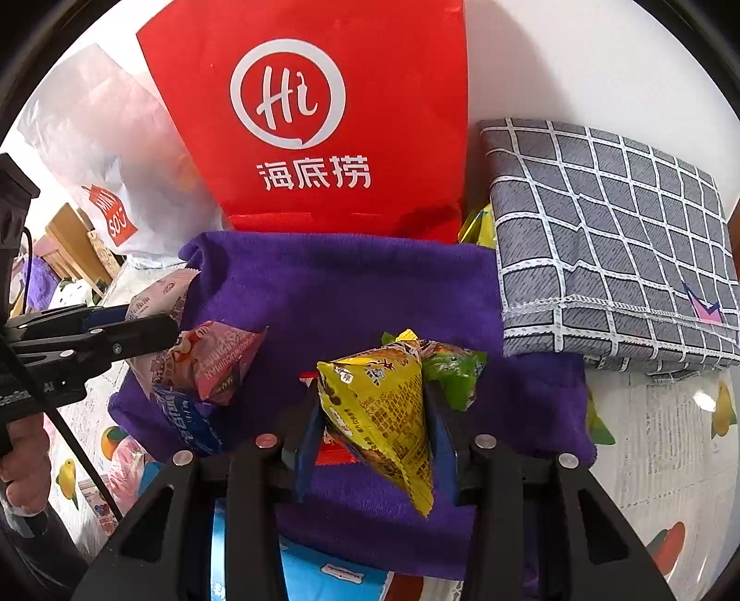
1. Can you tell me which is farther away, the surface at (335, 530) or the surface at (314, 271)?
The surface at (314, 271).
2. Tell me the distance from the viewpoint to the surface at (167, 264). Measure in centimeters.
Roughly 29.9 centimeters.
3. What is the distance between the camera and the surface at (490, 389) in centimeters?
The camera is 16.9 centimeters from the surface at (490, 389).
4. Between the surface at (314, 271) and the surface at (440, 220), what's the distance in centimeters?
It comes to 11.4 centimeters.
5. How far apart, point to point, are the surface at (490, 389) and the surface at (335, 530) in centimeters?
Somewhere around 13.0 centimeters.
